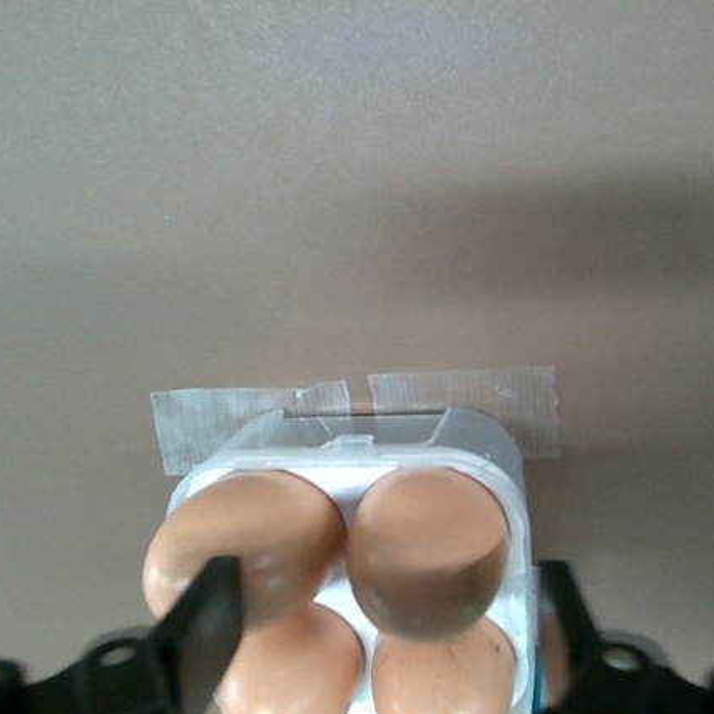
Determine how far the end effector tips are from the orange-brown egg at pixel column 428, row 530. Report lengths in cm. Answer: 2.0
